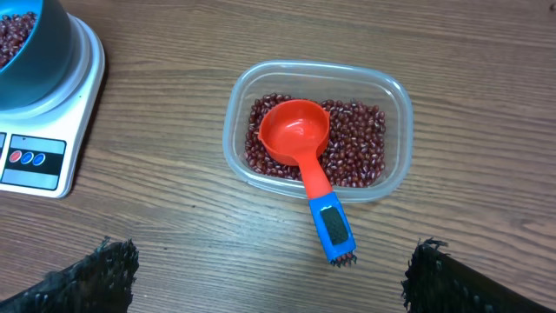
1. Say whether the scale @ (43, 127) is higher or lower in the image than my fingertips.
higher
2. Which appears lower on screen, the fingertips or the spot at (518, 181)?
the fingertips
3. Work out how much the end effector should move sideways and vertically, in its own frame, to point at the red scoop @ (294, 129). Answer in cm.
right by 1.7, then down by 2.2
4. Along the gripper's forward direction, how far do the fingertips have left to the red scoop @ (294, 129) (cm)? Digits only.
19.6
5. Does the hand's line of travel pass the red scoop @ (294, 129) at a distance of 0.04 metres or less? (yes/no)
yes
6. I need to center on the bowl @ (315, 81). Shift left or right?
right
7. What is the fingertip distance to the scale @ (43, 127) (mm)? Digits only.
346
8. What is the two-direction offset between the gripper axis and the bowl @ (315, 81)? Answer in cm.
right by 3.7, then up by 2.4
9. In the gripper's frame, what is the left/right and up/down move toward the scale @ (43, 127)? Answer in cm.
left by 26.2, then down by 3.1
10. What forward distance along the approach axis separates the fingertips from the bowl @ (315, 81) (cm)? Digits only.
20.1
